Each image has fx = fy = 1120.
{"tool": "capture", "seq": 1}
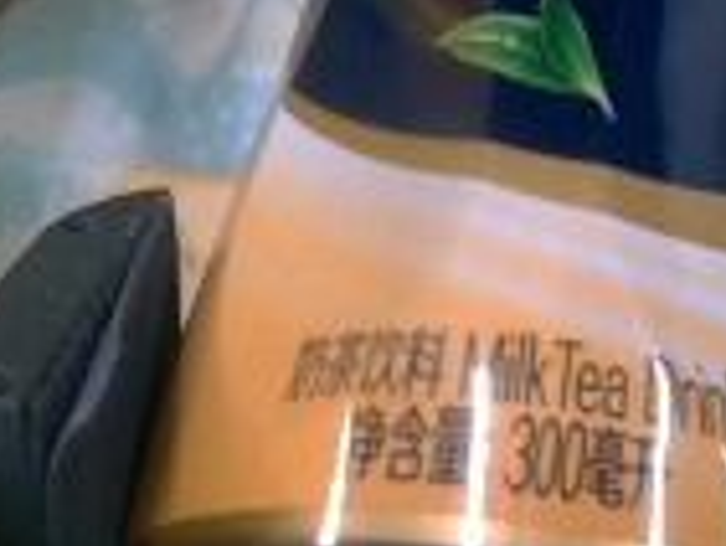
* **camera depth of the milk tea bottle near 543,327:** 67 mm.
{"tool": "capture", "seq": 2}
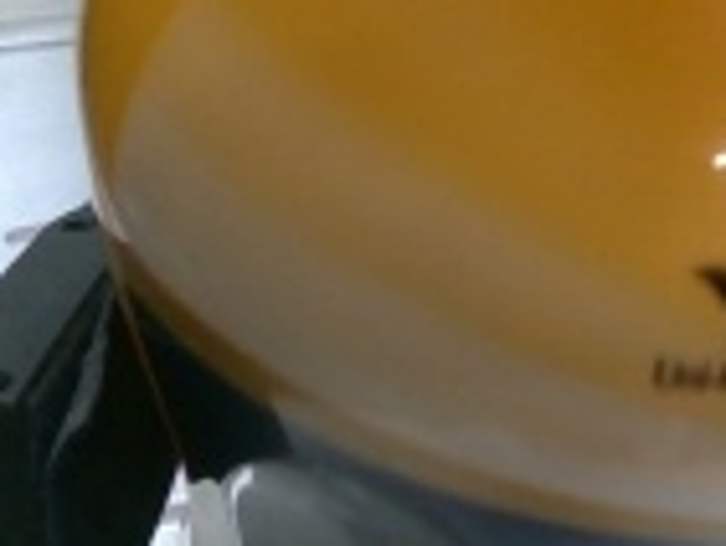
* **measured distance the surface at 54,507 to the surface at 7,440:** 5 mm.
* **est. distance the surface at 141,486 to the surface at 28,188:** 144 mm.
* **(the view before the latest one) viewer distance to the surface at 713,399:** 67 mm.
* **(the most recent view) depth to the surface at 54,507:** 72 mm.
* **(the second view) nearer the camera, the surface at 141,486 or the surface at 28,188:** The surface at 141,486.
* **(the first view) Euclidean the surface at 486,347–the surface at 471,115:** 16 mm.
